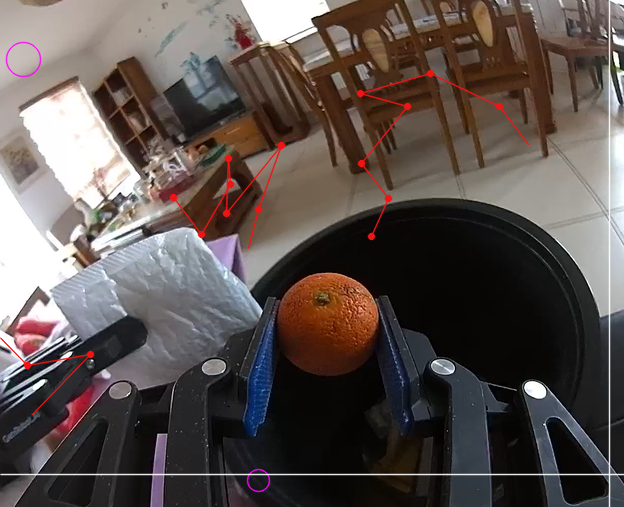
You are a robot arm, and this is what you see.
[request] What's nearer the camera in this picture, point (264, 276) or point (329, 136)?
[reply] Point (264, 276)
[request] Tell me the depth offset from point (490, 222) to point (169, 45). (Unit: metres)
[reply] Approximately 2.838 meters
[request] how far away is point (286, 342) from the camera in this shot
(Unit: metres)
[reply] Approximately 0.110 meters
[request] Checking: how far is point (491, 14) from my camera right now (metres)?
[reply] Approximately 0.938 meters
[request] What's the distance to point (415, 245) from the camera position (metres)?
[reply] Approximately 0.290 meters
